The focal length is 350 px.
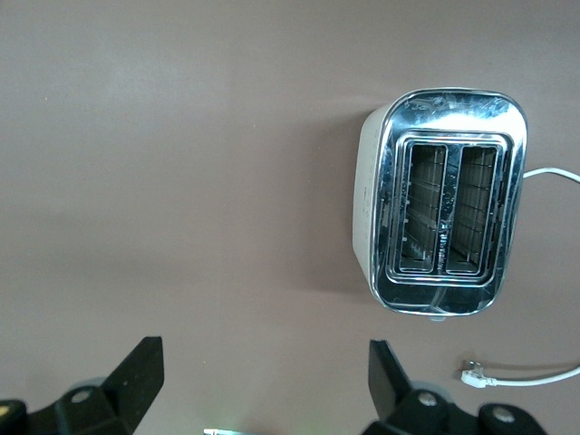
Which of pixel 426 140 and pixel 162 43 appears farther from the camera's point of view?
pixel 162 43

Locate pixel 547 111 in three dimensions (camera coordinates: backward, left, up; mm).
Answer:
(-526, -387, 162)

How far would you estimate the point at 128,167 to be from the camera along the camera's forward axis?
1.843 feet

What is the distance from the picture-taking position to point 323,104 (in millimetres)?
535

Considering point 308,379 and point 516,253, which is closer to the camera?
point 516,253

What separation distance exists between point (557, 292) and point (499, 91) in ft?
1.134

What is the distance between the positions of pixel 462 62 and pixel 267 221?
0.380 metres

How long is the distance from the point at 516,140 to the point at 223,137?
0.391 m

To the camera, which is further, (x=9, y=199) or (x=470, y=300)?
(x=9, y=199)

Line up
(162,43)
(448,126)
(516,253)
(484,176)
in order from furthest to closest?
(516,253) → (162,43) → (484,176) → (448,126)

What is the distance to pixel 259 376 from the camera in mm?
628

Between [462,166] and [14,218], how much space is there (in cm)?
69.7

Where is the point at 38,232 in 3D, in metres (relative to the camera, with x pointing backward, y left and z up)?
(-0.586, 0.428, -0.023)

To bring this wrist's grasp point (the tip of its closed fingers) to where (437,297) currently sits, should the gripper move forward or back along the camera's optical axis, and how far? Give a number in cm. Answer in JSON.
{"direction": "forward", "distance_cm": 22.9}

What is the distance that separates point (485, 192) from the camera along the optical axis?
0.383m

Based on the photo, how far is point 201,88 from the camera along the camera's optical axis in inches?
21.07

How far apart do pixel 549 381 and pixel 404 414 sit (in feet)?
2.286

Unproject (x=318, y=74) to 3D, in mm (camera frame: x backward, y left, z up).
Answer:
(-526, -39, 217)

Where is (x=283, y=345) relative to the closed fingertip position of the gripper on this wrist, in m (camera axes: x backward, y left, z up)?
(-0.450, 0.005, -0.163)

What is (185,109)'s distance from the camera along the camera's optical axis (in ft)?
1.778

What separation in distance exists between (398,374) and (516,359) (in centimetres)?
63.1

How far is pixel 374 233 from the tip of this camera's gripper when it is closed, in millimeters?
246

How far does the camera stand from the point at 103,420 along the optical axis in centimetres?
9.6

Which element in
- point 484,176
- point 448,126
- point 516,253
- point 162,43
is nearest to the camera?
point 448,126

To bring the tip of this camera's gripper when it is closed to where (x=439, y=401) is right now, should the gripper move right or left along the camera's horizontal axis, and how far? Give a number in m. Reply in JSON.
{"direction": "right", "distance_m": 0.054}

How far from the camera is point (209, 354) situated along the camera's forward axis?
0.622m

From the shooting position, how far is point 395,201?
37.4 cm
